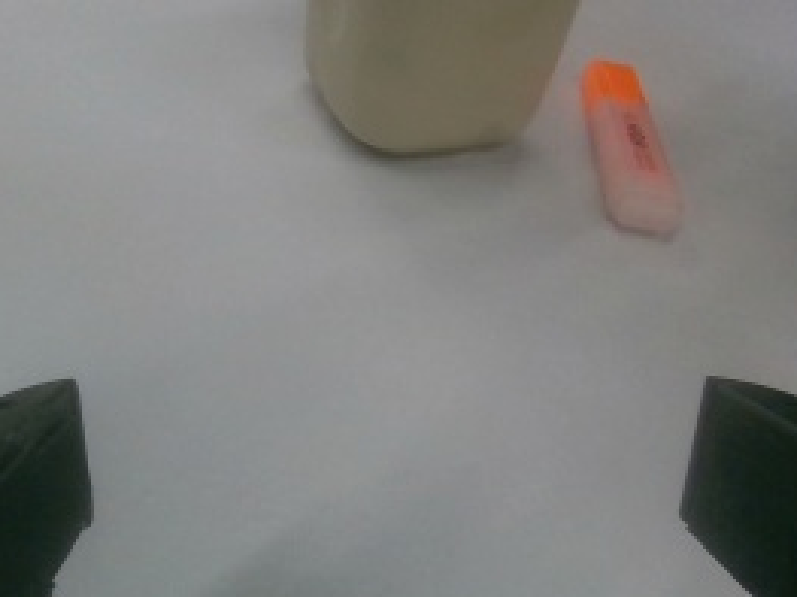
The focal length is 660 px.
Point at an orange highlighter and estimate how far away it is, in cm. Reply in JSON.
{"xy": [634, 174], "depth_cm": 23.8}
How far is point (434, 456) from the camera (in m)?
0.166
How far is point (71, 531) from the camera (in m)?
0.084
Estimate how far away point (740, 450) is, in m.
0.082
